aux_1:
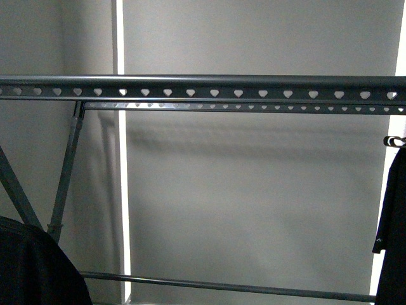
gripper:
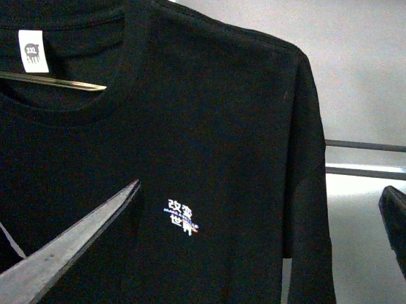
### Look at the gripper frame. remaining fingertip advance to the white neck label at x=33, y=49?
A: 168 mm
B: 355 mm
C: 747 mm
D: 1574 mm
A

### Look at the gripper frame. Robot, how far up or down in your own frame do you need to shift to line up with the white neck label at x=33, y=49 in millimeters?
up by 10 mm

